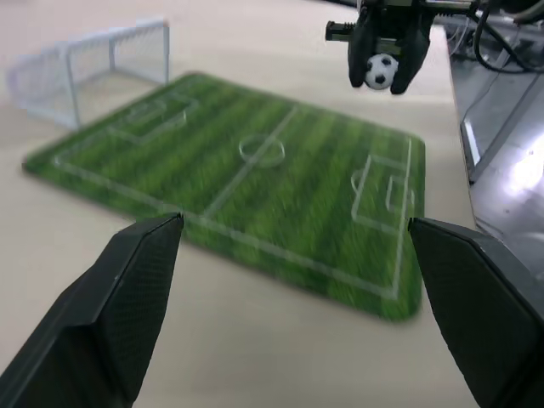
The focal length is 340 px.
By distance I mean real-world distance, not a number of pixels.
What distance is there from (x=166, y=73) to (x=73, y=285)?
0.954 ft

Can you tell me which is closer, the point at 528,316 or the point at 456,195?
the point at 528,316

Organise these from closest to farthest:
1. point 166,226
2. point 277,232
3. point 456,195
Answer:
point 166,226 → point 277,232 → point 456,195

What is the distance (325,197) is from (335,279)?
0.063m

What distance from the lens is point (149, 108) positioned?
0.887ft

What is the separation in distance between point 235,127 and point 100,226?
133 mm

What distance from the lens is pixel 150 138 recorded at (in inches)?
9.30

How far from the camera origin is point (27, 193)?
18.1 centimetres

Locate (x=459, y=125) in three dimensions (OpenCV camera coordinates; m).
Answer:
(0.188, -0.079, 0.331)

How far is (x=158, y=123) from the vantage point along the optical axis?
25.3cm

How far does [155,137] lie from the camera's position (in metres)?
0.238

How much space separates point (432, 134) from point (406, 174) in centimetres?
9.0

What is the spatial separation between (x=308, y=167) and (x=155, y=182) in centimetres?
10.1

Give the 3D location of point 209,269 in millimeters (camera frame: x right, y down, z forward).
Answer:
(-29, 31, 156)

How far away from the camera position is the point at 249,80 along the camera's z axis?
0.348 meters

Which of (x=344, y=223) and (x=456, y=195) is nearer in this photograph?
(x=344, y=223)

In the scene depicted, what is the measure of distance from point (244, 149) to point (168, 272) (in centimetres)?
16.0

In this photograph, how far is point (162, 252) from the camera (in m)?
0.087

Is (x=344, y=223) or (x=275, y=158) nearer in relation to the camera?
(x=344, y=223)

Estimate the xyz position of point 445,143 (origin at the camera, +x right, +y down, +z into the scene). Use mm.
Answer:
(155, -54, 294)

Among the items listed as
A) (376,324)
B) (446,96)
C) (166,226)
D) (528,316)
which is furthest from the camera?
(446,96)

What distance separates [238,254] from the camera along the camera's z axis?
0.165 metres

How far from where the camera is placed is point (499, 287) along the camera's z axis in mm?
63
